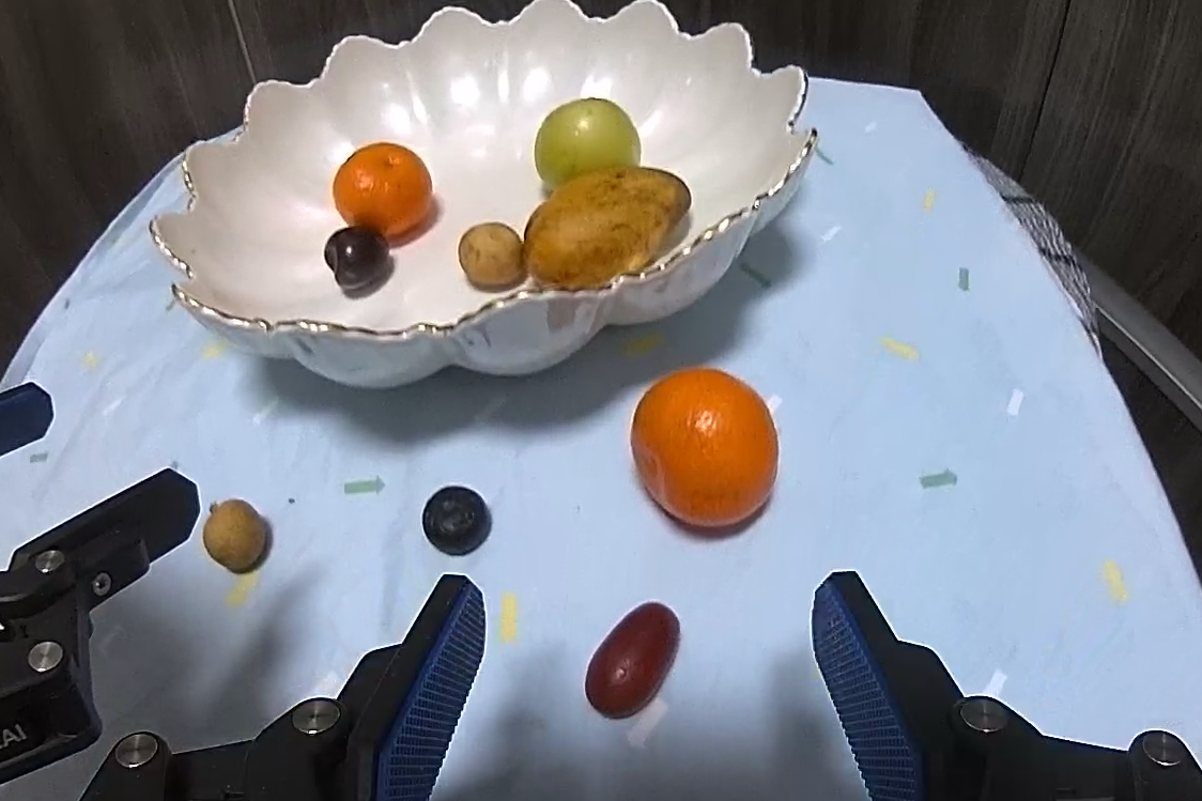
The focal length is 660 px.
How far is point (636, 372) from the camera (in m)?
0.236
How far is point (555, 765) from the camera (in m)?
0.152
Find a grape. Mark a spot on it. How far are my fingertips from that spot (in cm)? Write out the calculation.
Where the fingertips would meet: pixel (652, 592), depth ≈ 12.9 cm
Grape: pixel (631, 658), depth ≈ 15.8 cm
Ahead = object depth − fingertip depth = 15.8 − 12.9 = 2.9 cm
Right of the fingertips ≈ -0.5 cm
Down from the fingertips ≈ 2.5 cm
Total distance = √(ahead² + right² + down²) = √(2.9² + (-0.5)² + 2.5²) = 3.9 cm
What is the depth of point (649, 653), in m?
0.159
